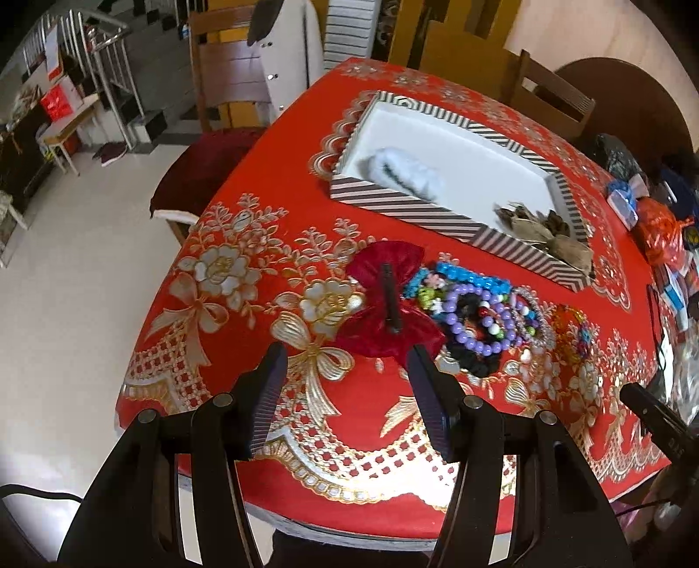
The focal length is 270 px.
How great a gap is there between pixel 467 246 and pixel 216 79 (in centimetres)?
94.3

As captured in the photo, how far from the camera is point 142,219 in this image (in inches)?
42.67

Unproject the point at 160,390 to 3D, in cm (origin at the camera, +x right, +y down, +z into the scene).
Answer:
(-14.6, 8.2, 16.3)

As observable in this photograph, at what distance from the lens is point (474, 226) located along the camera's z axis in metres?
0.226

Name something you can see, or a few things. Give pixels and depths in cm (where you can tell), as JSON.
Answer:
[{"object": "white floor", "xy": [88, 261]}, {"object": "purple bead bracelet", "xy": [475, 318]}, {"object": "blue bead bracelet", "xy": [472, 277]}, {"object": "red bow clip", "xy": [388, 306], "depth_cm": 19.5}, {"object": "striped tray", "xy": [406, 209], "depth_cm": 23.6}, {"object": "beige bow", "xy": [542, 231], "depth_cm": 24.0}]

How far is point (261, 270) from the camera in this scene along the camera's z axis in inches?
8.52

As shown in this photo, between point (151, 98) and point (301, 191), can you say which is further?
point (151, 98)

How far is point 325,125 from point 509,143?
28.3 cm

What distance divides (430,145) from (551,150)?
1.272 ft

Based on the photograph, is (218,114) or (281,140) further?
(218,114)

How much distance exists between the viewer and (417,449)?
6.62 inches

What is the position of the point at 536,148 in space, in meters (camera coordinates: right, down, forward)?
(0.396, -0.286, 0.402)

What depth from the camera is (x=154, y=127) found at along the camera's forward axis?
133.6 cm

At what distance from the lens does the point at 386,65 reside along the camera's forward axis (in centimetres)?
47.9

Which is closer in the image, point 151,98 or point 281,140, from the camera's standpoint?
point 281,140

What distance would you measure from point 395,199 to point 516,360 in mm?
186

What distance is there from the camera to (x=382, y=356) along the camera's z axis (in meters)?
0.188

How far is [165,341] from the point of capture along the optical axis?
0.592 feet
